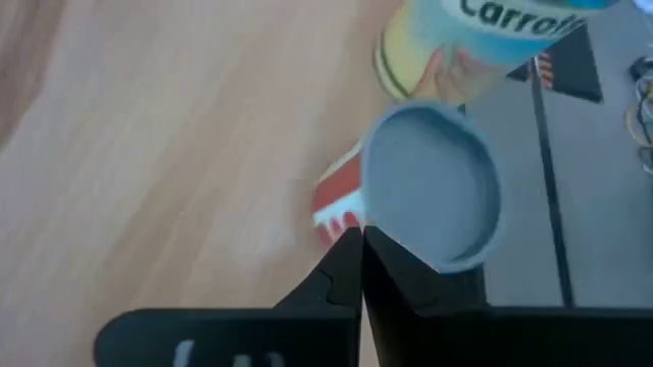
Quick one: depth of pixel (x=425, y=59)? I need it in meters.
0.16 m

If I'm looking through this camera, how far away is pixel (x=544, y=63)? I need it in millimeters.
1733 mm

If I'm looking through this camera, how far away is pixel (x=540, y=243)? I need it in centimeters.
144 cm

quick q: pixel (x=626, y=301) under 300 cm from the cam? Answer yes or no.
Yes

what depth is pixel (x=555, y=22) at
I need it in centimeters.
13 cm

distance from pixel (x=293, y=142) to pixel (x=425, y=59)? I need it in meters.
0.08 m

